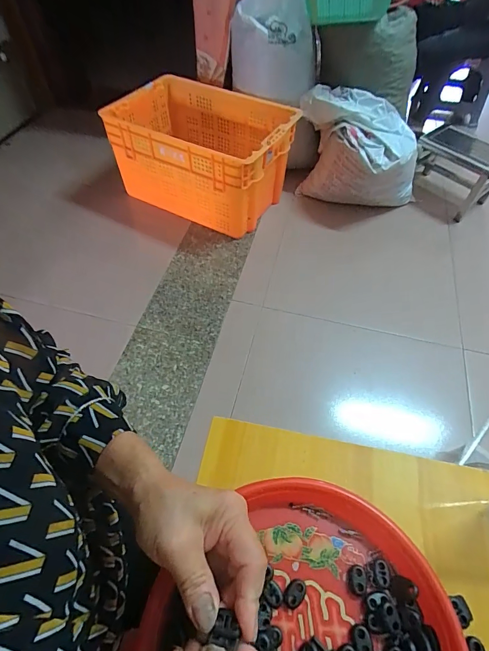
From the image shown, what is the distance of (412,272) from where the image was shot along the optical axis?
1338 millimetres

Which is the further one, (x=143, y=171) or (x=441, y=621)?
(x=143, y=171)

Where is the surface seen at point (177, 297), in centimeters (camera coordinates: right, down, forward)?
(-22.0, -9.1, 116.0)

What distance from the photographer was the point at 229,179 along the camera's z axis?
3.708 feet

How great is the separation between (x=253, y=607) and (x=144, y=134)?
4.283 ft

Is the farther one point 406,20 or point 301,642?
point 406,20

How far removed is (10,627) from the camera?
19.7 cm

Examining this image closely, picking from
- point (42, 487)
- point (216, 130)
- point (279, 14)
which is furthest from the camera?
point (216, 130)

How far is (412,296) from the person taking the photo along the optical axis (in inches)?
51.80

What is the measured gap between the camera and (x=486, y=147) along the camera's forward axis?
197.1 centimetres

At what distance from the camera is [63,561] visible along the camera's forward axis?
9.16 inches

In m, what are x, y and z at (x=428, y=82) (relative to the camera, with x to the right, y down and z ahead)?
(1.068, -1.415, 2.065)

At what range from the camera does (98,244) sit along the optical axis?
152.1 centimetres

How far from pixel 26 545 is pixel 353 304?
1.308 metres

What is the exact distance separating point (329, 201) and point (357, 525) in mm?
1385

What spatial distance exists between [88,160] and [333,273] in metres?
1.214

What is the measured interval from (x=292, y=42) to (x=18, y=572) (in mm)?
1651

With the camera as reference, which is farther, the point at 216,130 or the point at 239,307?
the point at 216,130

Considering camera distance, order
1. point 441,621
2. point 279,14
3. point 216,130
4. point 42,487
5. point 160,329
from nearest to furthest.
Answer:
1. point 42,487
2. point 441,621
3. point 160,329
4. point 279,14
5. point 216,130

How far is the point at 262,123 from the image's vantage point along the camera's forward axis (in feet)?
4.525

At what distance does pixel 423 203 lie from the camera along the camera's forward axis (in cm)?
155.6

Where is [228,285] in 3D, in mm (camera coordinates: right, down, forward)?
(-52, -135, 1196)

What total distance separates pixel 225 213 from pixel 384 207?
27.51 inches
